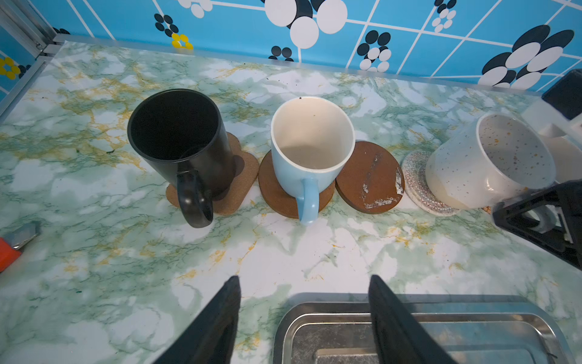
[request] What's nearer the fingertips, the black mug at pixel (179,142) or the light blue mug at pixel (310,142)?
[reply] The light blue mug.
[request] Looking at the image, how far left or right of the fingertips is the tray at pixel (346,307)?
[reply] Right 0.051 m.
[request] Along the gripper's pointing direction, would the paw-shaped coaster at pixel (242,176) lie beyond a 0.1 m advance? Yes or no?
[reply] Yes.
[request] gripper to the paw-shaped coaster: go left or go right?
[reply] Left.
[request] Moving forward 0.1 m along where it's aimed, does the hand stay short of the bare dark-brown disc at pixel (368,176)? Yes or no?
[reply] Yes.
[request] The pale patterned disc at pixel (415,186) sits on which side of the fingers, left or right?
[reply] Right.
[request] How far in the gripper's pointing direction does the tray lie beyond the fingertips?
[reply] ~0.080 m.
[request] How far are the pincers' tips from the speckled mug at pixel (485,164)?
[reply] ~0.227 m.
